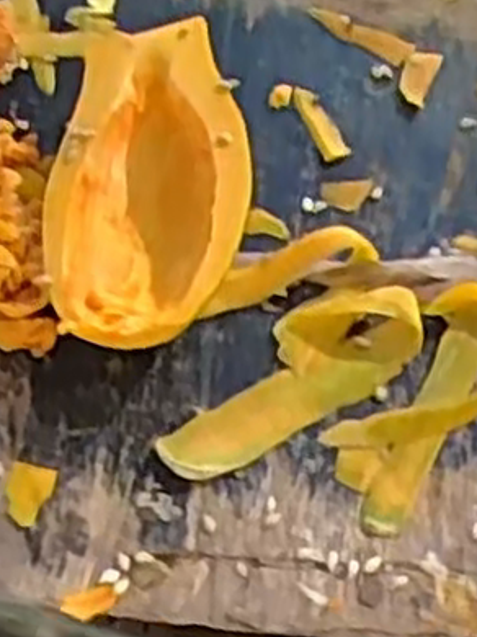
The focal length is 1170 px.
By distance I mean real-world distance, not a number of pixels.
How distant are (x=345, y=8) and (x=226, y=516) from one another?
1.567 feet

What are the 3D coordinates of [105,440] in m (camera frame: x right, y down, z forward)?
(-0.082, 0.075, 0.715)

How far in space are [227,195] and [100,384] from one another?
0.143m

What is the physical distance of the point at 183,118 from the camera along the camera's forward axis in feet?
2.635

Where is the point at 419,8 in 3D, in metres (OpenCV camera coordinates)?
(0.145, -0.250, 0.991)

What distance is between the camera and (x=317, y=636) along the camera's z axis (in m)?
0.650

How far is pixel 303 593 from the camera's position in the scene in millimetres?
660

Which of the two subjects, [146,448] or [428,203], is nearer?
[146,448]

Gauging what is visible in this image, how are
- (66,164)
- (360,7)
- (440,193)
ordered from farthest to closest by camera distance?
1. (360,7)
2. (440,193)
3. (66,164)

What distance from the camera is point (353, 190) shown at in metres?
0.848

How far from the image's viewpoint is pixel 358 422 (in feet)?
2.338

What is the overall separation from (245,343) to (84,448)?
127mm

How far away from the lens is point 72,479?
69.7 cm

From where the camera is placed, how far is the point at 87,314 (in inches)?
27.79

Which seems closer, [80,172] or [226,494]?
[226,494]

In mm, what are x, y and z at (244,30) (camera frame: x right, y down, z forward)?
(3, -228, 956)

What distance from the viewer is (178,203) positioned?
769 millimetres

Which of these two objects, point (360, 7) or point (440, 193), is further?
point (360, 7)

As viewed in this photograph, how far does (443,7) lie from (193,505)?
51.0cm

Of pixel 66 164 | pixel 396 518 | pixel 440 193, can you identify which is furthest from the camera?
pixel 440 193

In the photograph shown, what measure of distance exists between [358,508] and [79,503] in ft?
0.547

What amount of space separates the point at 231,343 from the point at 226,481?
0.102m

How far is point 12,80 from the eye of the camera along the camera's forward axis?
2.970 feet
